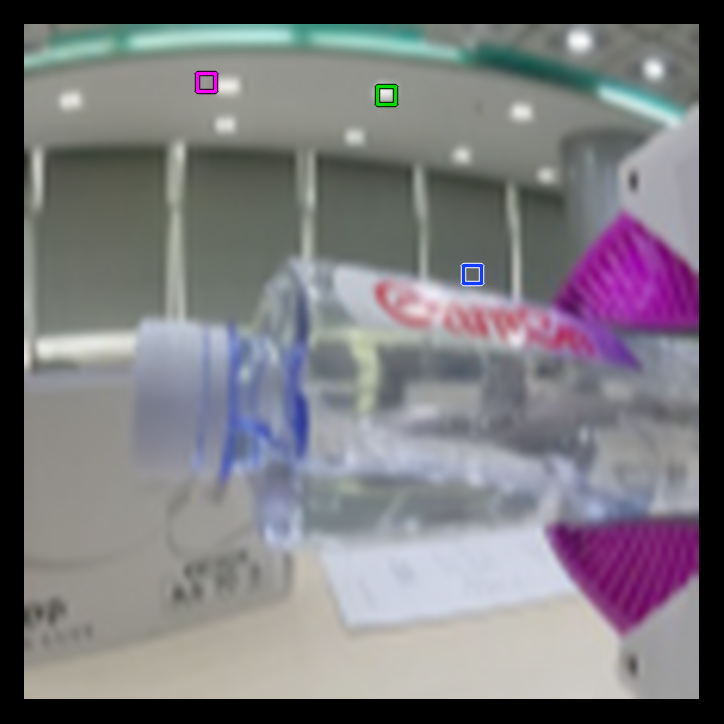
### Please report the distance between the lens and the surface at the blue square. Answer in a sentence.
Relative to the camera, the surface at the blue square sits at a depth of 20.5 ft.

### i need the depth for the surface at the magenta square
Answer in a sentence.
By my estimate, the surface at the magenta square is 11.6 ft from the camera.

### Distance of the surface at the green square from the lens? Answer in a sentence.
The depth at the surface at the green square is 13.1 ft.

